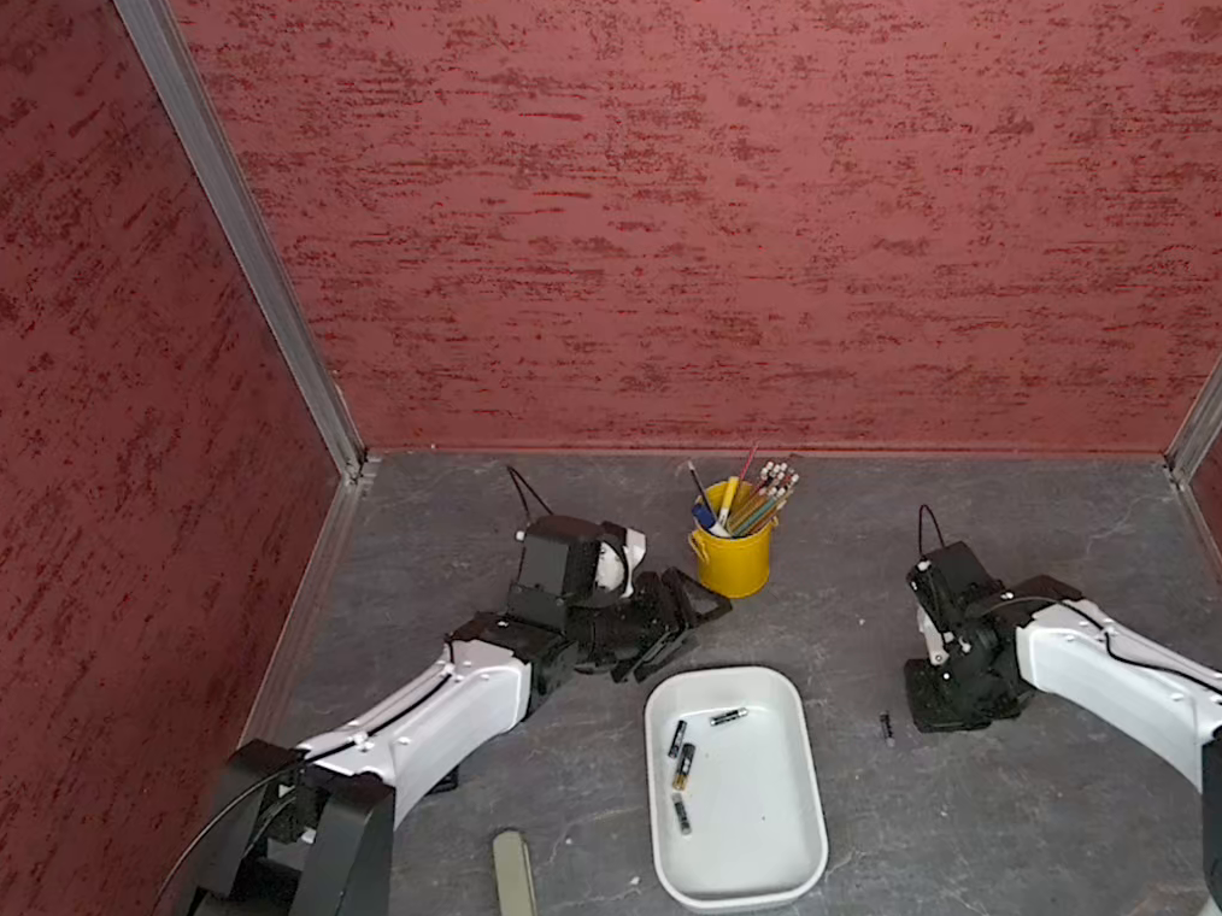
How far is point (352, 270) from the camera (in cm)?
104.3
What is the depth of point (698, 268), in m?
1.04
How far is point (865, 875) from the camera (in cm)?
86.8
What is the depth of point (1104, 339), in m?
1.12
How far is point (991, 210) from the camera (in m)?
0.98
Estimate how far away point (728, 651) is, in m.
1.04
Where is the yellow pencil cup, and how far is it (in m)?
(741, 564), 1.042 m
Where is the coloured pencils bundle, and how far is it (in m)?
(751, 499), 0.985 m
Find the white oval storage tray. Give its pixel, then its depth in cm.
(729, 753), 94.4 cm
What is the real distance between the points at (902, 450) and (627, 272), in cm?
48.2
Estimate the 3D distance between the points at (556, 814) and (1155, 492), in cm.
90.1
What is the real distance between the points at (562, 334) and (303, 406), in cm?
36.6
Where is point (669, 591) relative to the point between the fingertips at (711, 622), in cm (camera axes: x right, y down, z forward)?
-3.7, -3.6, -7.8
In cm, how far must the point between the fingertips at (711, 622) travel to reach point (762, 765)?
17.7
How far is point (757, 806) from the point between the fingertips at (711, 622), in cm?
20.3
